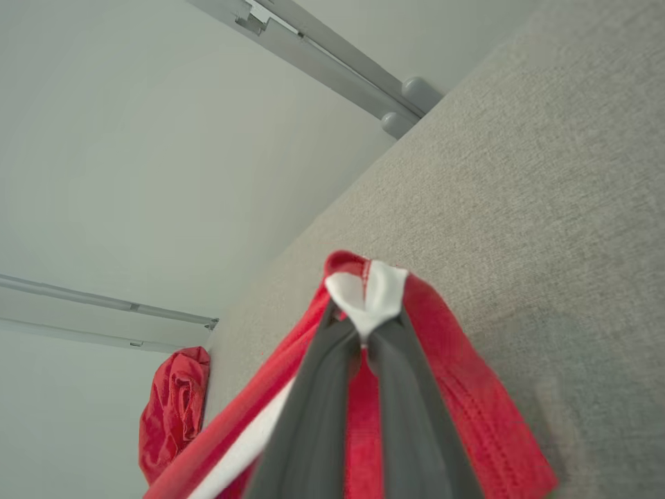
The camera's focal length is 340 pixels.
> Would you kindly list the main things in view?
Gripper, red and white cloth, crumpled red fabric, grey surface, pale panels, rails.
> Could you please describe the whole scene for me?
A dark gripper is holding a red cloth with a white stripe above a grey, textured surface. Another piece of crumpled red fabric lies on the left. Pale panels with metal-like rails rise in the background.
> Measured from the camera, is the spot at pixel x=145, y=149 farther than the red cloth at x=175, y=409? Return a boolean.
true
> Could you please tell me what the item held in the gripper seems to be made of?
It seems to be made of soft fabric.
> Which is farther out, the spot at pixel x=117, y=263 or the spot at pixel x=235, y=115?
Checking the spot at pixel x=117, y=263 against the spot at pixel x=235, y=115, the farther from the camera turns out to be the spot at pixel x=117, y=263.
